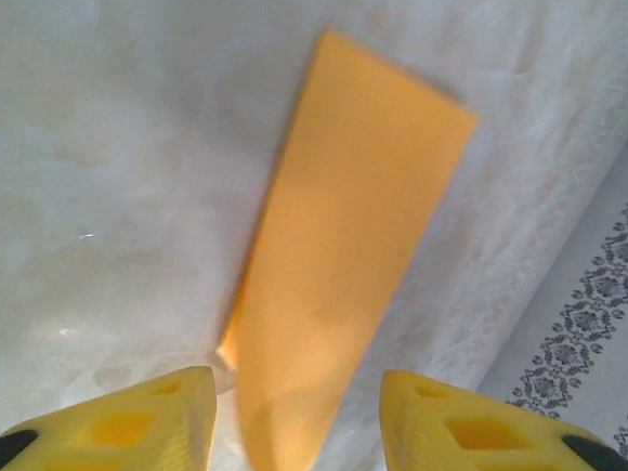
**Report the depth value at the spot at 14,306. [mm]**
The spot at 14,306 is at a depth of 81 millimeters.

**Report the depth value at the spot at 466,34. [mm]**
The spot at 466,34 is at a depth of 162 millimeters.

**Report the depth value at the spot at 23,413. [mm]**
The spot at 23,413 is at a depth of 93 millimeters.

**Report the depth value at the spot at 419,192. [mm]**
The spot at 419,192 is at a depth of 191 millimeters.

